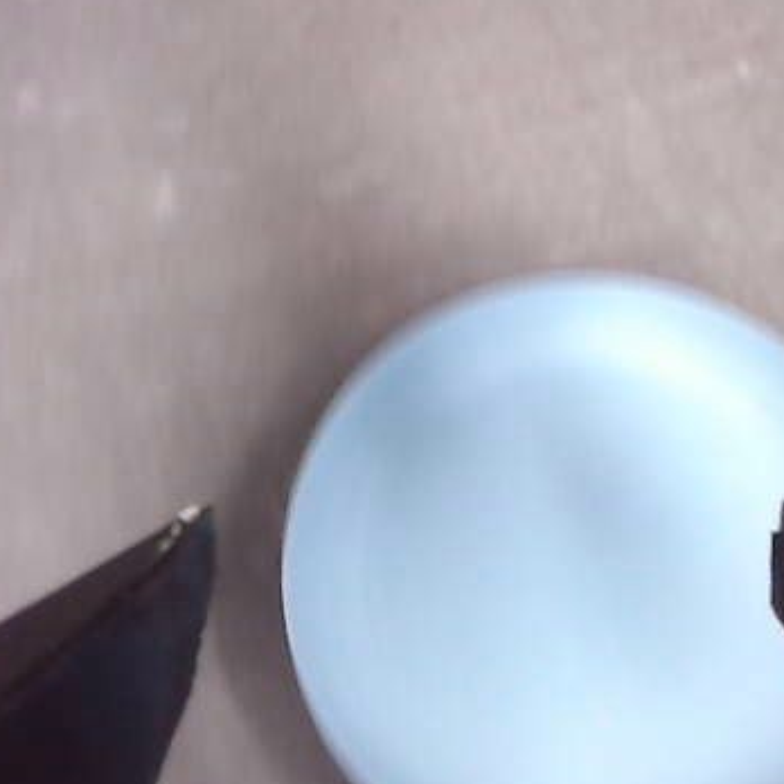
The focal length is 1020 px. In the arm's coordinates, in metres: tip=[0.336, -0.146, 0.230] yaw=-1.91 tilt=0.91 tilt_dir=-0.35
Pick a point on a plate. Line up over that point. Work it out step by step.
Plate: at (550, 679)
Going straight down, the gripper lands at: (493, 782)
Offset right in the picture ≈ 0.018 m
Offset up in the picture ≈ 0.030 m
Picture right, in the arm's axes = (cos(yaw), sin(yaw)) = (cos(-1.91), sin(-1.91)) = (-0.333, -0.943)
Picture up, in the arm's axes = (-sin(yaw), cos(yaw)) = (0.943, -0.333)
Move = offset right × picture right + offset up × picture up = 0.018 × (-0.333, -0.943) + 0.030 × (0.943, -0.333) = (0.022, -0.027) m
Target = tip + move = (0.336, -0.146) + (0.022, -0.027) = (0.358, -0.173) m
Distance to move = √(0.022² + (-0.027)²) = 0.035 m
Lined up already (within 0.02 m)? 0.035 ≥ 0.02, so no
